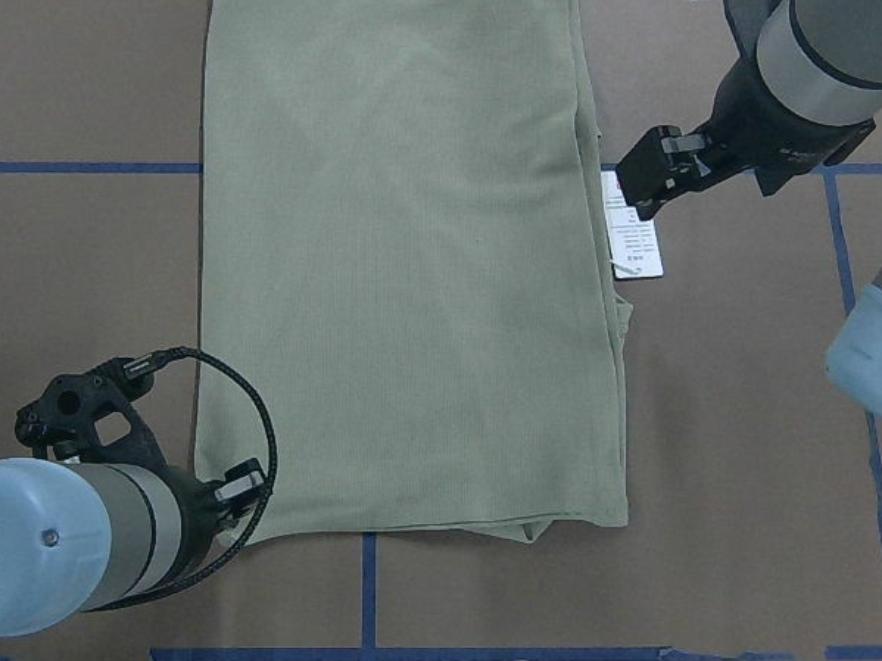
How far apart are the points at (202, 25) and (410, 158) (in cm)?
23.1
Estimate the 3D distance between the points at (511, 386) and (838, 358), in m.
0.375
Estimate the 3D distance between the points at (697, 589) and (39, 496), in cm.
52.7
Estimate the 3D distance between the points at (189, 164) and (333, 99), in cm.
14.1
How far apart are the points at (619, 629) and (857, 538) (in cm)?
20.0
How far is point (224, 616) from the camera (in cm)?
76.6
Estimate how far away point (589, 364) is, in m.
0.830
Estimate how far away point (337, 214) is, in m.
0.884
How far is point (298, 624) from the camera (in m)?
0.766
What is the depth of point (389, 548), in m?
0.787
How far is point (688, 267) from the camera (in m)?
0.866
